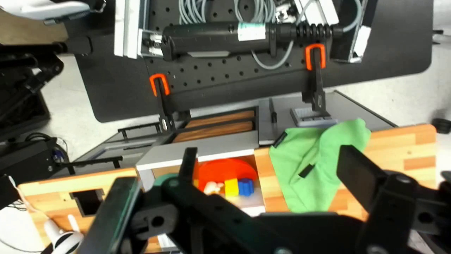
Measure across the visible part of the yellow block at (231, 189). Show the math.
True span ≈ 4.9 cm
Opposite edges: (230, 179), (232, 196)
Span in the image = √((232 - 230)² + (196 - 179)²) = 17 px
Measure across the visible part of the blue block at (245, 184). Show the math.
True span ≈ 5.0 cm
Opposite edges: (245, 178), (246, 196)
Span in the image = √((246 - 245)² + (196 - 178)²) = 18 px
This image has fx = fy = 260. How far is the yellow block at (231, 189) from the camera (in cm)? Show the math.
Distance from the camera = focal length · true span / span in the image = 260 · 4.9 / 17 = 74.9 cm
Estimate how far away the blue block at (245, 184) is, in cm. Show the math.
Distance from the camera = focal length · true span / span in the image = 260 · 5.0 / 18 = 72.2 cm
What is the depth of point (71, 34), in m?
0.489
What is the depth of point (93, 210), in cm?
80.2
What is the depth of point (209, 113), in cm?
124.1
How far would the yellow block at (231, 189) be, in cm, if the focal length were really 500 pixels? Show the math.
Distance from the camera = focal length · true span / span in the image = 500 · 4.9 / 17 = 144.1 cm
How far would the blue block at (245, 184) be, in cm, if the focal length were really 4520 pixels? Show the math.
Distance from the camera = focal length · true span / span in the image = 4520 · 5.0 / 18 = 1255.6 cm
